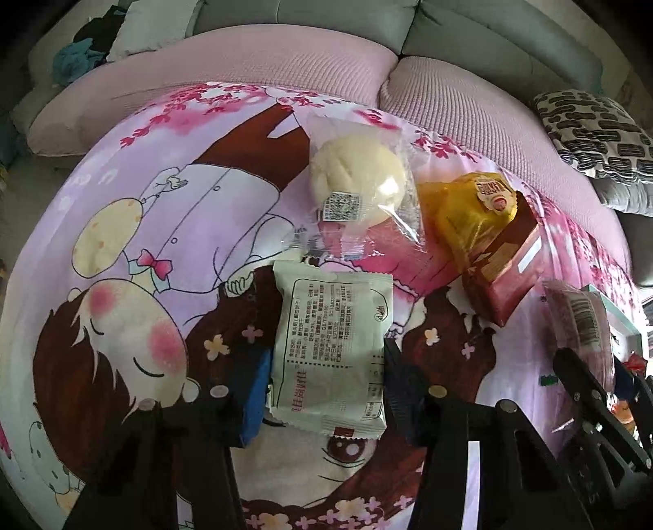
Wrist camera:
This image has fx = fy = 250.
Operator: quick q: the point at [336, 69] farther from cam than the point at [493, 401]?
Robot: Yes
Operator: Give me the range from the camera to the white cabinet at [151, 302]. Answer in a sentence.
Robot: I can't spot any white cabinet.
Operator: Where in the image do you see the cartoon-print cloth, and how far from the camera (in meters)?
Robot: [164, 228], 0.129 m
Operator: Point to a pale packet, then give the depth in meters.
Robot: [333, 351], 0.107 m
